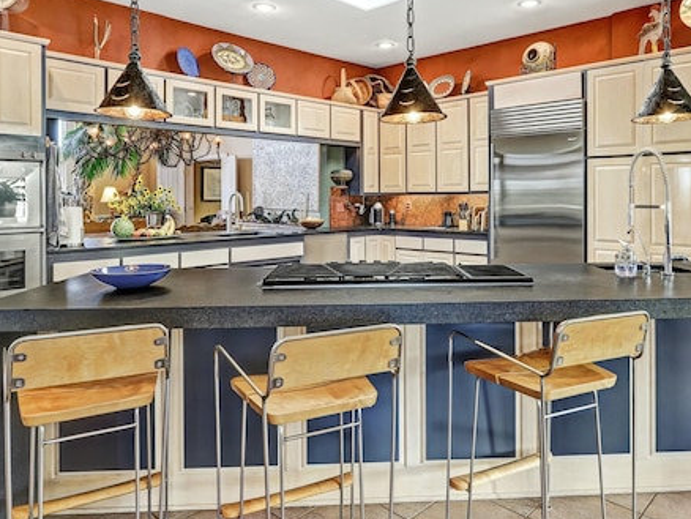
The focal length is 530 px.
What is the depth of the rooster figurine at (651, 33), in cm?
432.0
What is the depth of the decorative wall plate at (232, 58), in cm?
516.4
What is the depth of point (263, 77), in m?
5.42
